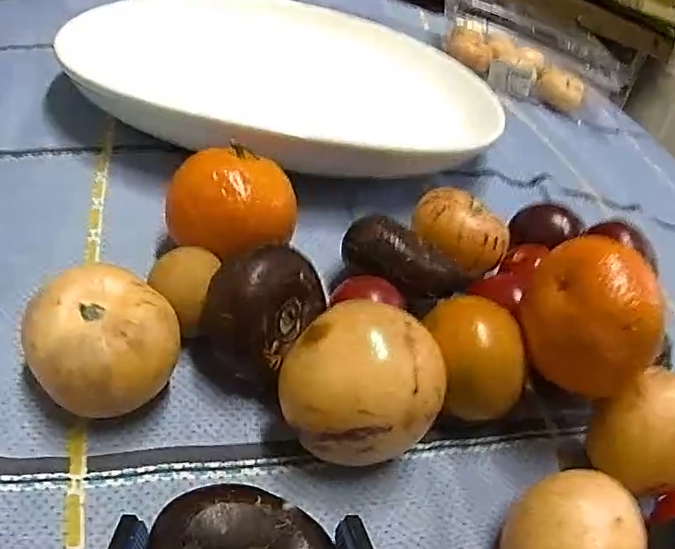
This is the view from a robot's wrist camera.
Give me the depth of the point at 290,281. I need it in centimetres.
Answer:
Maybe 16.0 centimeters.
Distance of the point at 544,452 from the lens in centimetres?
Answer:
Somewhere near 18.2 centimeters.
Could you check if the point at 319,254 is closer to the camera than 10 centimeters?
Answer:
No.
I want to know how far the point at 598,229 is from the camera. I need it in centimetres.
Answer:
Roughly 21.3 centimeters.
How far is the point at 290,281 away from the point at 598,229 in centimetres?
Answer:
I'd say 13.2 centimeters.
